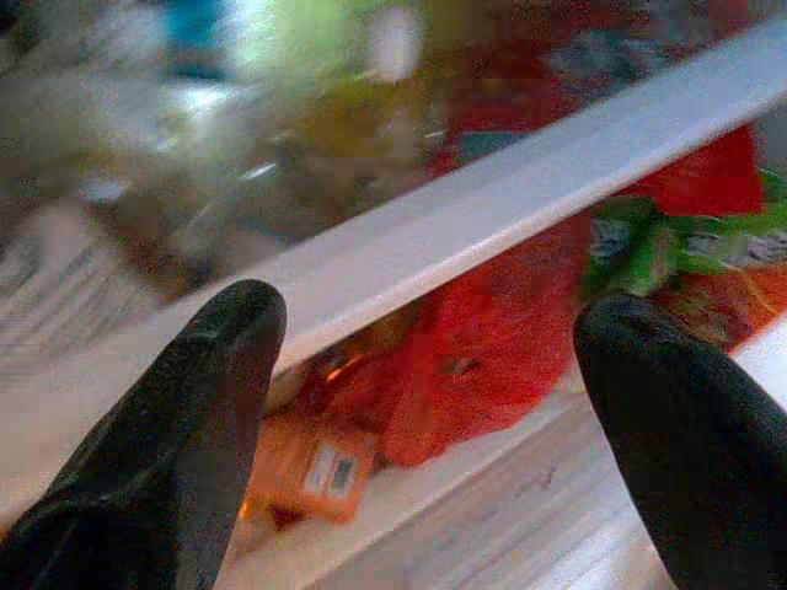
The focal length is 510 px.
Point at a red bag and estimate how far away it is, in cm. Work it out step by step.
Pixel: (487, 349)
Endpoints: (381, 439), (583, 261)
Size in pixels = sqrt((583 - 381)**2 + (439 - 261)**2) = 269 px
True size ~ 15.2 cm
Depth = focal length * true size / size in pixels = 510 * 15.2 / 269 = 28.8 cm
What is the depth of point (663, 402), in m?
0.072
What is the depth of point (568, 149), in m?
0.159
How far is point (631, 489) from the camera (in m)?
0.086
